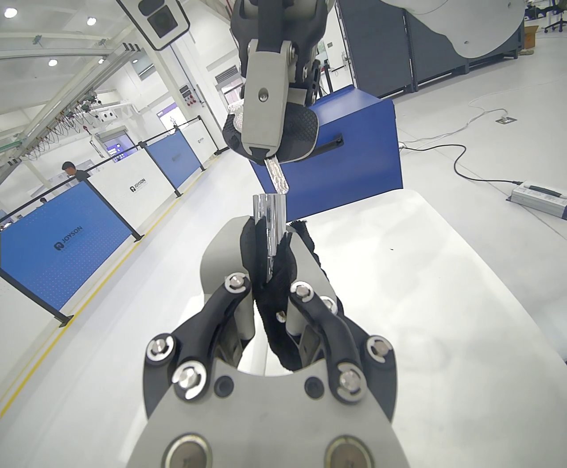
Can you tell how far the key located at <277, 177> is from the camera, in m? 0.13 m
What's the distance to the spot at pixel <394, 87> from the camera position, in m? 3.24 m
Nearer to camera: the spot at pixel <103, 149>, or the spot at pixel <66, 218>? The spot at pixel <66, 218>
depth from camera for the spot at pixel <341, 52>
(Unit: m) 4.22 m
